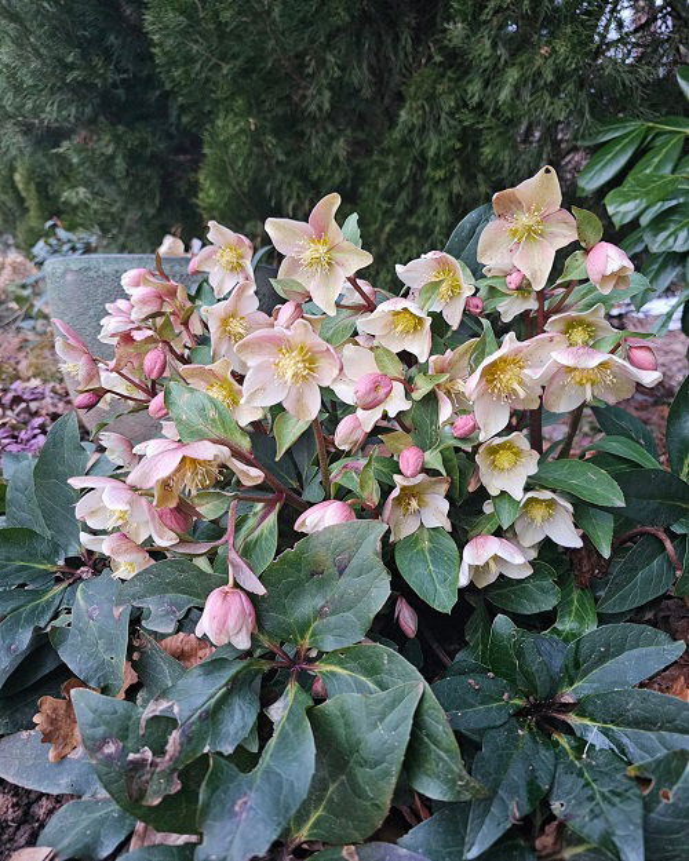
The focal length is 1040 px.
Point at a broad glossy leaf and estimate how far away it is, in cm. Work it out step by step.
Location: (356, 763)
Edge pixels: (323, 839), (390, 688)
Span in the image = √((390 − 323)² + (839 − 688)²) = 165 px
Real span ≈ 9.1 cm
Distance from the camera = focal length × real span / span in the image = 1040 × 9.1 / 165 = 57.4 cm
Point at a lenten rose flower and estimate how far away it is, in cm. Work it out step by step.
Location: (185, 469)
Edge pixels: (130, 473), (259, 470)
Span in the image = √((259 − 130)² + (473 − 470)²) = 129 px
Real span ≈ 7.8 cm
Distance from the camera = focal length × real span / span in the image = 1040 × 7.8 / 129 = 62.9 cm
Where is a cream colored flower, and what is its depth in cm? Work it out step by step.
Location: (506, 464)
Edge pixels: (488, 492), (524, 436)
Span in the image = √((524 − 488)² + (492 − 436)²) = 67 px
Real span ≈ 4.3 cm
Distance from the camera = focal length × real span / span in the image = 1040 × 4.3 / 67 = 66.7 cm
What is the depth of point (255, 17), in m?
1.280
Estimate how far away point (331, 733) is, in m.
0.586
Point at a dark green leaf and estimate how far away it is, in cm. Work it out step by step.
Location: (430, 566)
Edge pixels: (416, 531), (448, 612)
Span in the image = √((448 − 416)² + (612 − 531)²) = 87 px
Real span ≈ 5.5 cm
Distance from the camera = focal length × real span / span in the image = 1040 × 5.5 / 87 = 65.7 cm
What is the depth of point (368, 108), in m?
1.365
